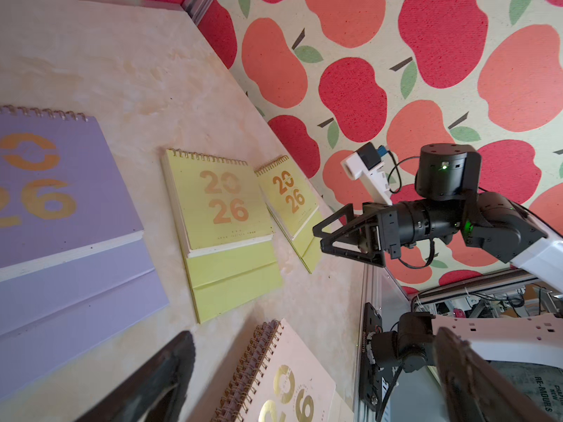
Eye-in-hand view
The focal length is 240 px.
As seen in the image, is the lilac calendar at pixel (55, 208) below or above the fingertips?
above
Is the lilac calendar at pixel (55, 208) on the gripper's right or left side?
left
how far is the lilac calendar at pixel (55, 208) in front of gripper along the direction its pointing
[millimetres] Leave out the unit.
122
